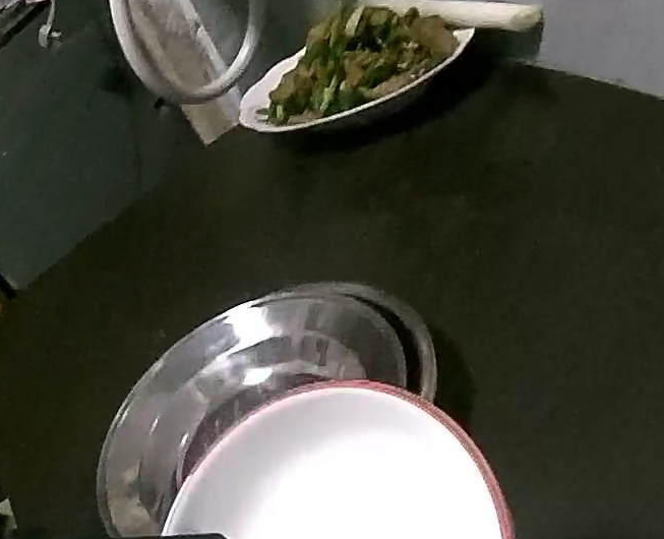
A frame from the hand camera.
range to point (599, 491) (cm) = 26.4
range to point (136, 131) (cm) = 127.1
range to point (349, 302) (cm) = 36.4
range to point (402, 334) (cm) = 33.4
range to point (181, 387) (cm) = 38.5
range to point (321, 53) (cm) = 58.0
